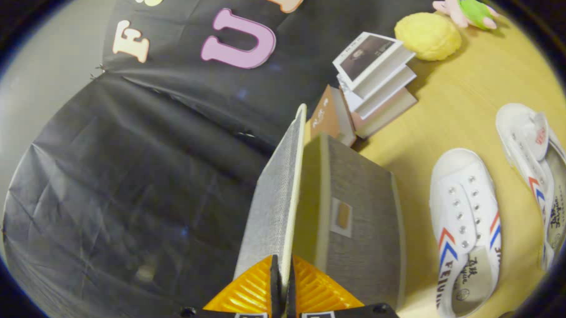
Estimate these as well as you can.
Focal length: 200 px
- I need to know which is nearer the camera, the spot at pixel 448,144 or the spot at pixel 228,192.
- the spot at pixel 448,144
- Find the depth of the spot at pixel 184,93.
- approx. 1029 mm
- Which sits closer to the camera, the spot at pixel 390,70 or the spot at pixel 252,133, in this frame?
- the spot at pixel 390,70
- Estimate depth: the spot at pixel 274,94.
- approx. 975 mm
